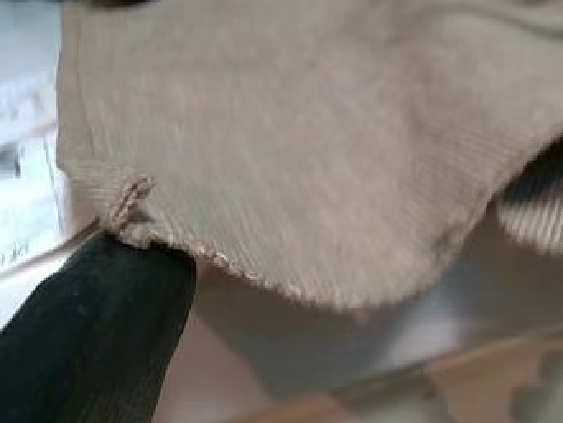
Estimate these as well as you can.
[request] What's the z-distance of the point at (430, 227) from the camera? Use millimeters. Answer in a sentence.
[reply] In camera coordinates, the point at (430, 227) has a depth of 113 millimeters.
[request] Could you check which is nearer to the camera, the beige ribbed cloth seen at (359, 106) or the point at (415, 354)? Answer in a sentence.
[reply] Weighing the beige ribbed cloth seen at (359, 106) against the point at (415, 354) for camera distance, the nearer is the point at (415, 354).
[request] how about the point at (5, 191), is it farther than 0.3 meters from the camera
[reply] no
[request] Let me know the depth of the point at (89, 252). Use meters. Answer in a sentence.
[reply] The distance between the lens and the point at (89, 252) is 0.088 meters.
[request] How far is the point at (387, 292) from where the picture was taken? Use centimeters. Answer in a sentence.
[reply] Measured from the camera, the point at (387, 292) is 10.2 centimeters away.
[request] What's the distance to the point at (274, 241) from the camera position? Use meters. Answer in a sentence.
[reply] The distance from the camera to the point at (274, 241) is 0.112 meters.
